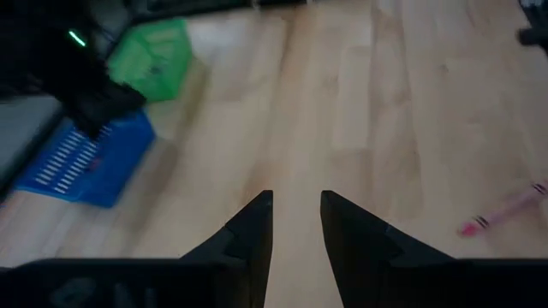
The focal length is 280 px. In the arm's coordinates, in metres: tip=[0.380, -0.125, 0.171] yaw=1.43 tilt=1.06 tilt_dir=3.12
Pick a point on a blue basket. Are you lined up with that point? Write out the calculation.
Blue basket: pixel (80, 170)
Spot straight below the gripper: (330, 303)
Gap right in the picture ≈ -0.340 m
Gap up in the picture ≈ 0.187 m
Picture right, in the arm's axes = (cos(yaw), sin(yaw)) = (cos(1.43), sin(1.43)) = (0.140, 0.990)
Picture up, in the arm's axes = (-sin(yaw), cos(yaw)) = (-0.990, 0.140)
Move = gap right * picture right + gap up * picture up = -0.340 * (0.140, 0.990) + 0.187 * (-0.990, 0.140) = (-0.233, -0.310) m
New position = tip + move = (0.380, -0.125) + (-0.233, -0.310) = (0.147, -0.435) m
Length of the move = sqrt((-0.233)^2 + (-0.310)^2) = 0.388 m
Lined up (within 0.02 m)? 0.388 >= 0.02, so no
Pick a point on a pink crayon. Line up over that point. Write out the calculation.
Pink crayon: pixel (529, 198)
Spot straight below the gripper: (330, 303)
Gap right in the picture ≈ 0.188 m
Gap up in the picture ≈ 0.075 m
Picture right, in the arm's axes = (cos(yaw), sin(yaw)) = (cos(1.43), sin(1.43)) = (0.140, 0.990)
Picture up, in the arm's axes = (-sin(yaw), cos(yaw)) = (-0.990, 0.140)
Move = gap right * picture right + gap up * picture up = 0.188 * (0.140, 0.990) + 0.075 * (-0.990, 0.140) = (-0.048, 0.197) m
New position = tip + move = (0.380, -0.125) + (-0.048, 0.197) = (0.332, 0.072) m
Length of the move = sqrt((-0.048)^2 + 0.197^2) = 0.203 m
Lined up before moving (within 0.02 m)? 0.203 >= 0.02, so no
